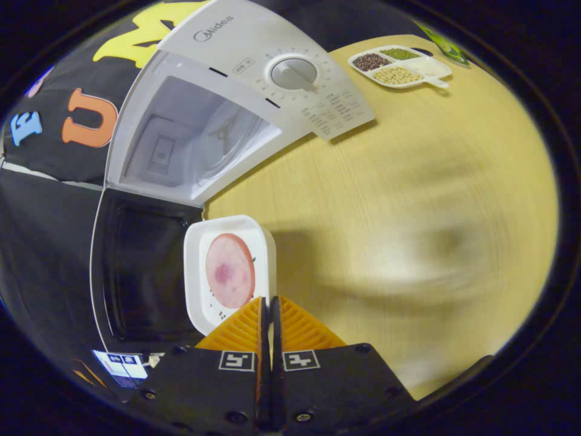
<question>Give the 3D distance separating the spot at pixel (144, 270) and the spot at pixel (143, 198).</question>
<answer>16.8 cm</answer>
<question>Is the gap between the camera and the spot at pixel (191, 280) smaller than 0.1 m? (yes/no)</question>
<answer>no</answer>
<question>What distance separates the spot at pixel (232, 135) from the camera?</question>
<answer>31.4 cm</answer>
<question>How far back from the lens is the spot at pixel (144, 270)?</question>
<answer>29.1 cm</answer>
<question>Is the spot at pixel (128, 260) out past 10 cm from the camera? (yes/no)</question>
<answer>yes</answer>
